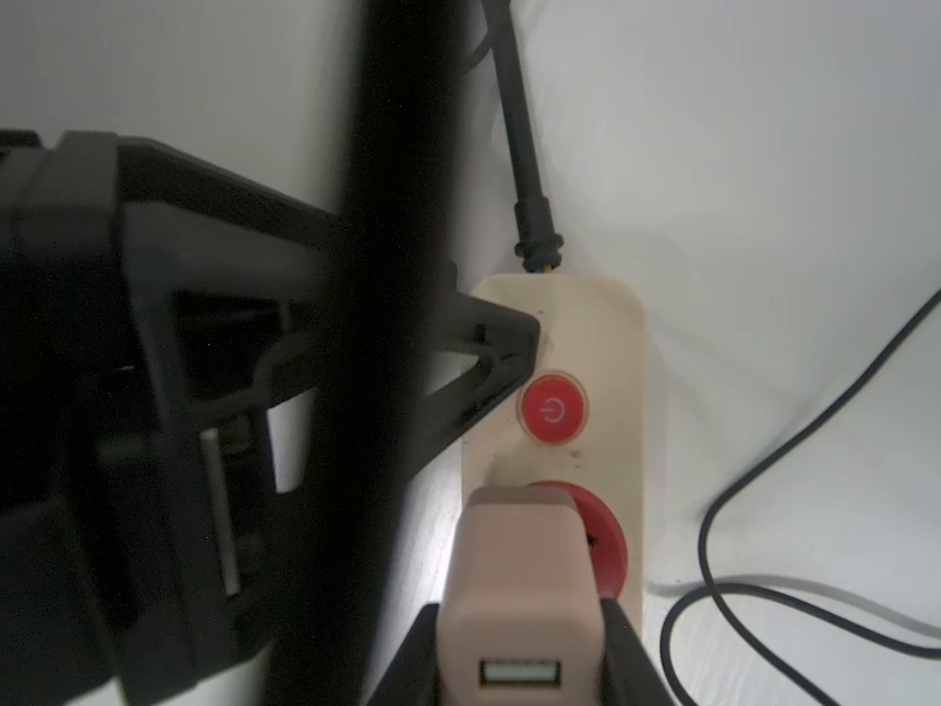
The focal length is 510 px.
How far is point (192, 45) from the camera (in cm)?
14.6
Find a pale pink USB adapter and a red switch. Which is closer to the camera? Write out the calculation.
Pale pink USB adapter: at (518, 634), depth ≈ 7.2 cm
Red switch: at (554, 403), depth ≈ 11.8 cm
Comparison: 7.2 < 11.8
Answer: pale pink USB adapter
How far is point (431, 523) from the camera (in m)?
0.151
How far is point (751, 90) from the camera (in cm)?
14.2
